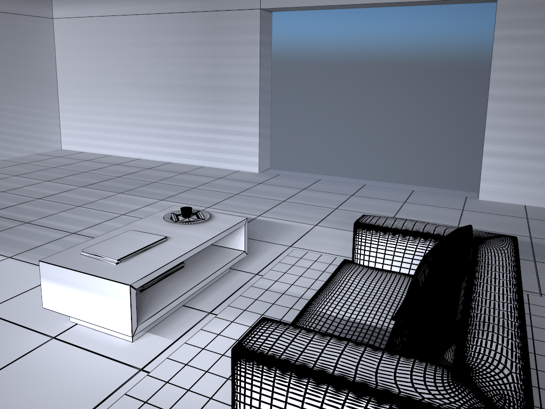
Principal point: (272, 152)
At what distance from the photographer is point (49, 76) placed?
311 inches

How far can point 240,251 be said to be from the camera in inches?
133

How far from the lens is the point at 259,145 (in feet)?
21.4

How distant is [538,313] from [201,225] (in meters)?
2.17

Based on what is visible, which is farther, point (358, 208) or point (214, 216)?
point (358, 208)

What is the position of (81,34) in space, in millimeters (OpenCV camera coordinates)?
(-3105, -1918, 7633)

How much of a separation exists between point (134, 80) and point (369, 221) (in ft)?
18.0

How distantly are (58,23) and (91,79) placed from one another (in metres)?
1.13

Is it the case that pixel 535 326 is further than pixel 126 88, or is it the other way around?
pixel 126 88

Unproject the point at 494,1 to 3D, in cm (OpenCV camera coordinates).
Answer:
(248, -169, 524)

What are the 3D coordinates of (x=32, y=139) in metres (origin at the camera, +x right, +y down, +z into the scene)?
(-3.94, -0.21, 7.71)

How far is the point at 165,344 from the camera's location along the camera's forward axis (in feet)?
8.14

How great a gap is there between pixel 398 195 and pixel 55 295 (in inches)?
158

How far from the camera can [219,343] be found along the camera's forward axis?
2491mm

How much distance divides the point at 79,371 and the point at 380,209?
11.2ft

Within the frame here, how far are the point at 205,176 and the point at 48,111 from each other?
3.46 meters

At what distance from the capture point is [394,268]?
2717 mm

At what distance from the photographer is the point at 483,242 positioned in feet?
8.20

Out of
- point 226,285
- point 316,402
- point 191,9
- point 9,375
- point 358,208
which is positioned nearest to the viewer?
point 316,402

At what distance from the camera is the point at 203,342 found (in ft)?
8.20

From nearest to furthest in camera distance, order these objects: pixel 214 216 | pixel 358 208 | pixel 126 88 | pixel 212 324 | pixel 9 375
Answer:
pixel 9 375 → pixel 212 324 → pixel 214 216 → pixel 358 208 → pixel 126 88

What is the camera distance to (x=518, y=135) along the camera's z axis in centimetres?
511
